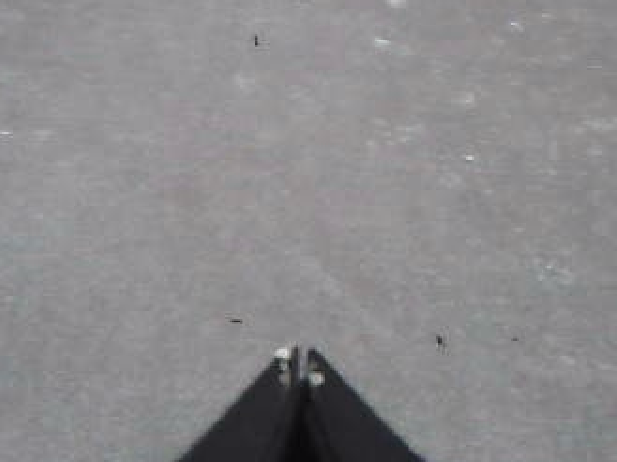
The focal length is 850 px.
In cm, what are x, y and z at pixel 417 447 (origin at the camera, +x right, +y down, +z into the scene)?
(3.4, 6.7, 26.8)

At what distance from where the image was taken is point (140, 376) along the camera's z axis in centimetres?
28.1

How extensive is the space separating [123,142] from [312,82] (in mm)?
120

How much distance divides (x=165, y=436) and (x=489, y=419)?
104 millimetres

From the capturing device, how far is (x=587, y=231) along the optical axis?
37.2cm

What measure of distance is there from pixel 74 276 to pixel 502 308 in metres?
0.161

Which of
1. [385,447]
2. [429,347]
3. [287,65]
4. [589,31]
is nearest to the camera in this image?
[385,447]

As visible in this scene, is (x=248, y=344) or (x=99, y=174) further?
(x=99, y=174)

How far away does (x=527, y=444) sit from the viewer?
27.4cm

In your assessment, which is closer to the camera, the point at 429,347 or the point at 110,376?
the point at 110,376

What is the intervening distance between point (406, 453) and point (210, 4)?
1.577 ft

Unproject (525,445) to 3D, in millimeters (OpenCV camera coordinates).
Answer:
(68, 68, 273)

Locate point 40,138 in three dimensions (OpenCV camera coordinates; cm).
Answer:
(-12.4, -4.3, 39.3)

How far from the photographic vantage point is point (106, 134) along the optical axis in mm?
400

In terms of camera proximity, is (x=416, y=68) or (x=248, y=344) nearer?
(x=248, y=344)

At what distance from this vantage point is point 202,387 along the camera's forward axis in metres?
0.279

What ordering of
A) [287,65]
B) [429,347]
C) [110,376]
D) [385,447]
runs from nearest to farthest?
[385,447] → [110,376] → [429,347] → [287,65]

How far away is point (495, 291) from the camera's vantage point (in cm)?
33.3

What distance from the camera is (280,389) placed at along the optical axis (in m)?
0.115

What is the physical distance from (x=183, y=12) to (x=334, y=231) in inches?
9.29

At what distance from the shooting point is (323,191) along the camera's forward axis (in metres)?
0.379

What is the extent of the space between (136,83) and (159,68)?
2.0 cm

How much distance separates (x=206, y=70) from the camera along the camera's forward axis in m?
0.465
